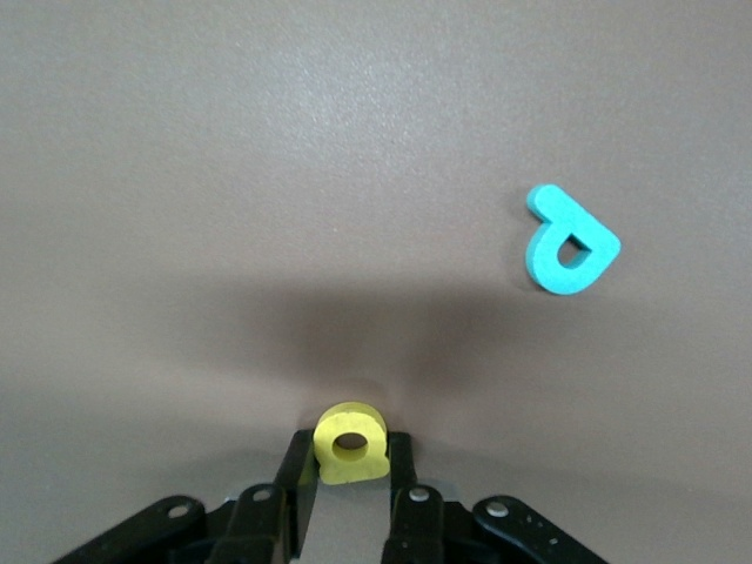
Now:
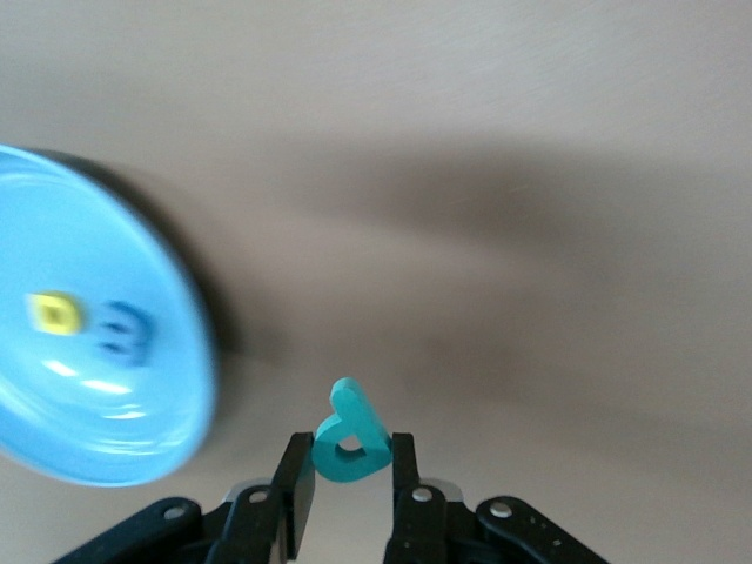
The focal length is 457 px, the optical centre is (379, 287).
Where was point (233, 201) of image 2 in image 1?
out of view
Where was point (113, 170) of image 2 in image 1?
out of view
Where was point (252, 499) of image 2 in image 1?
on the gripper
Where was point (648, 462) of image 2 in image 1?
[413, 234]
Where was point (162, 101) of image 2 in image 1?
out of view
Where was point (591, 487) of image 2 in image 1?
[343, 295]
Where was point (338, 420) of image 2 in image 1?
moved
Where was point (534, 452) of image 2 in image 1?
[250, 243]
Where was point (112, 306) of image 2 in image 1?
out of view
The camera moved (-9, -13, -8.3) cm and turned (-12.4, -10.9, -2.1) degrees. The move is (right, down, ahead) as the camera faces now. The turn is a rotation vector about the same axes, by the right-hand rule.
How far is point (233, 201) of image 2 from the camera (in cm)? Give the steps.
In image 1: out of view, so can't triangulate
Estimated depth ≈ 21.2 cm
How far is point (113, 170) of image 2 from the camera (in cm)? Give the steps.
In image 1: out of view, so can't triangulate
Estimated depth ≈ 22.0 cm
